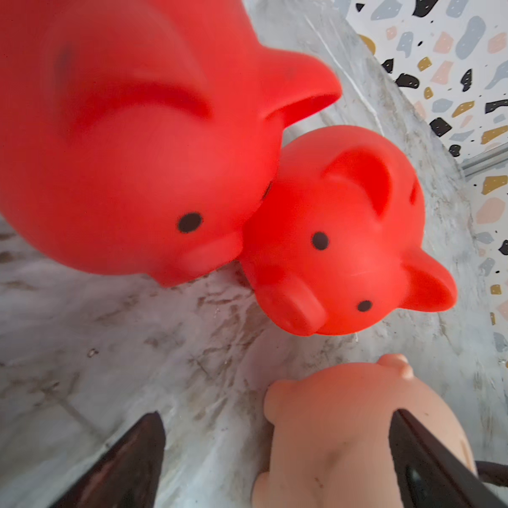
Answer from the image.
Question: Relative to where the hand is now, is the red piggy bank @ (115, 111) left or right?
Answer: My answer: left.

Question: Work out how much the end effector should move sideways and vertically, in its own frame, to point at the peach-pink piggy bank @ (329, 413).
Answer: Move the gripper 2.3 centimeters right and 2.8 centimeters down.

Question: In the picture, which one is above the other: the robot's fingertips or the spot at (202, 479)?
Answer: The robot's fingertips appear above the spot at (202, 479) in the picture.

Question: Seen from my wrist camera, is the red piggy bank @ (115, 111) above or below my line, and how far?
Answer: Should be 8.8 centimeters up.

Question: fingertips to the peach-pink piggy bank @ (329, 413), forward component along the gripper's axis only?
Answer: 2.5 centimeters ahead.

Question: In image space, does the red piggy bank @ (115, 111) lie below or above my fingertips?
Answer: The red piggy bank @ (115, 111) appears above the fingertips in the picture.

